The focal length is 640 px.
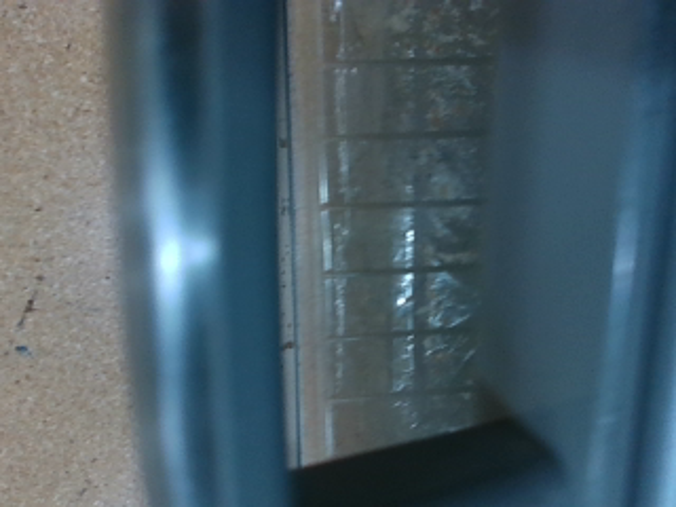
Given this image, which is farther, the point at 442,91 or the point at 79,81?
the point at 79,81

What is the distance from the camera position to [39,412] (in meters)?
0.31

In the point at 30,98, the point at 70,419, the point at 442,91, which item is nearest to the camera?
the point at 442,91

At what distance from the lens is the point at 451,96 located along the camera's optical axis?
23.6 cm

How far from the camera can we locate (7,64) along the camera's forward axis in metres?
0.28

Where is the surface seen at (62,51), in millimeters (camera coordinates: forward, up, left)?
(279, 85, 123)

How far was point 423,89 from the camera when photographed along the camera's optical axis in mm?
235

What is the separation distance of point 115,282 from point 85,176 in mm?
50

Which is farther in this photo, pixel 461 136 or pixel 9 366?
pixel 9 366

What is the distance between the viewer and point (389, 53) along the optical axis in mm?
231

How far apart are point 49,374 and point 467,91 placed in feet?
0.76

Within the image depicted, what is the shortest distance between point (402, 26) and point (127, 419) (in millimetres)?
224

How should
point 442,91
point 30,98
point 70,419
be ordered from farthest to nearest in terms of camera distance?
point 70,419 → point 30,98 → point 442,91

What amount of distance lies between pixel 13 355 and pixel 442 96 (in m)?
0.23

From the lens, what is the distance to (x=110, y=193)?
0.29 metres

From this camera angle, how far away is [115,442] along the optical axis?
1.046 ft

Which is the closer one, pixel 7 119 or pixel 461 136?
pixel 461 136

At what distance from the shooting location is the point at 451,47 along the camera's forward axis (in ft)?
0.76

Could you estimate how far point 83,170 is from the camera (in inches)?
11.43

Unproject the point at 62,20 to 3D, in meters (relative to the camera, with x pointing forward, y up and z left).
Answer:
(0.277, 0.098, 0.121)

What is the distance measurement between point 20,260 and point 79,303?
0.03 m

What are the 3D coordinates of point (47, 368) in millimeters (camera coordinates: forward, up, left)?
(307, -56, 142)

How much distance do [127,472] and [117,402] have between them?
0.123ft
